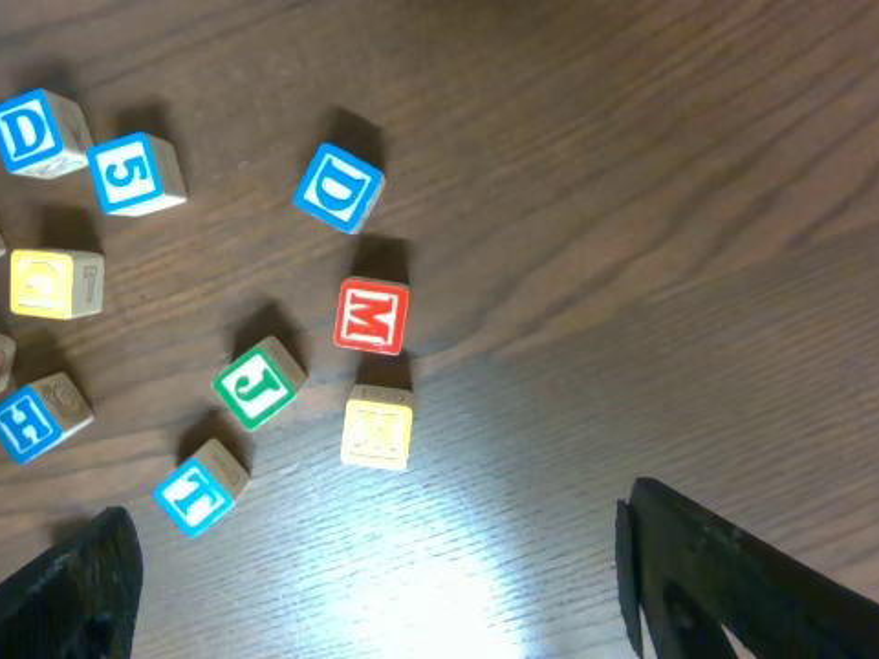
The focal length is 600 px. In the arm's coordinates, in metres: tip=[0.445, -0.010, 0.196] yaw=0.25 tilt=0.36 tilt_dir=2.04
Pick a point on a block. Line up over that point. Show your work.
Block: pixel (196, 495)
Spot straight below the gripper: (399, 363)
Gap right in the image: about -0.095 m
Gap up in the image: about -0.061 m
Image right, in the arm's axes = (cos(yaw), sin(yaw)) = (cos(0.25), sin(0.25)) = (0.969, 0.247)
Image up, in the arm's axes = (-sin(yaw), cos(yaw)) = (-0.247, 0.969)
Move = gap right * image right + gap up * image up = -0.095 * (0.969, 0.247) + (-0.061) * (-0.247, 0.969) = (-0.077, -0.083) m
New position = tip + move = (0.445, -0.010) + (-0.077, -0.083) = (0.368, -0.093) m
Length of the move = sqrt((-0.077)^2 + (-0.083)^2) = 0.113 m
Lined up already (within 0.02 m)? 0.113 >= 0.02, so no
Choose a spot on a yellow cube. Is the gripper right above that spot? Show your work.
Yellow cube: pixel (59, 277)
Spot straight below the gripper: (399, 363)
Gap right in the image: about -0.156 m
Gap up in the image: about 0.042 m
Image right, in the arm's axes = (cos(yaw), sin(yaw)) = (cos(0.25), sin(0.25)) = (0.969, 0.247)
Image up, in the arm's axes = (-sin(yaw), cos(yaw)) = (-0.247, 0.969)
Move = gap right * image right + gap up * image up = -0.156 * (0.969, 0.247) + 0.042 * (-0.247, 0.969) = (-0.162, 0.002) m
New position = tip + move = (0.445, -0.010) + (-0.162, 0.002) = (0.283, -0.008) m
Length of the move = sqrt((-0.162)^2 + 0.002^2) = 0.162 m
Lined up (within 0.02 m)? 0.162 >= 0.02, so no
